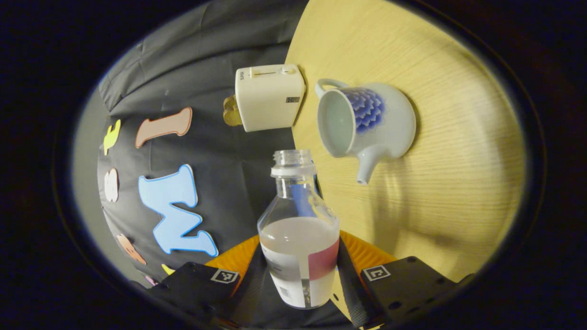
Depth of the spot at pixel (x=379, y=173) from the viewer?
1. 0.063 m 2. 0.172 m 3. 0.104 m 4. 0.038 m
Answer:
2
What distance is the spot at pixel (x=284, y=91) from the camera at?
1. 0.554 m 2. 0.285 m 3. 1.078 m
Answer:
2
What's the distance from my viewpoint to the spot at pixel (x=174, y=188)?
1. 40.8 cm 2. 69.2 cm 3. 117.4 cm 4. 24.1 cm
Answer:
1
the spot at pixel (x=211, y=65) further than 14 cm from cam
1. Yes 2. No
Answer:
1
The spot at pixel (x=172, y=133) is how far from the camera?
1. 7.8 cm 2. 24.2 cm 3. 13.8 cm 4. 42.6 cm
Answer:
4
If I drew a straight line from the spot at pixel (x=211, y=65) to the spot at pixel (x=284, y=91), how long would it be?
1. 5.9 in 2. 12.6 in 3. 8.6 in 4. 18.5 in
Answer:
2
